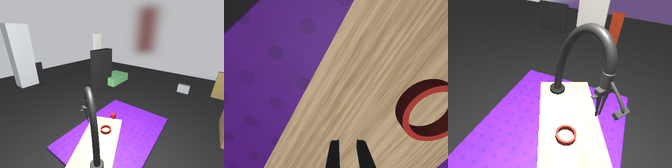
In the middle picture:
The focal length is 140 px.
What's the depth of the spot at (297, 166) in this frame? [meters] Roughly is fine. 0.26m.
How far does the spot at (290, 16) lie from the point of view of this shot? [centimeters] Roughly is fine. 17cm.
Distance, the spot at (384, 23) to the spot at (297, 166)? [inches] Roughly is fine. 11in.
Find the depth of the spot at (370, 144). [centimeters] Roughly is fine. 25cm.
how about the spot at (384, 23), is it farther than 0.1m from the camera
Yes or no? Yes.
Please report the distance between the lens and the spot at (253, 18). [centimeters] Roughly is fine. 17cm.
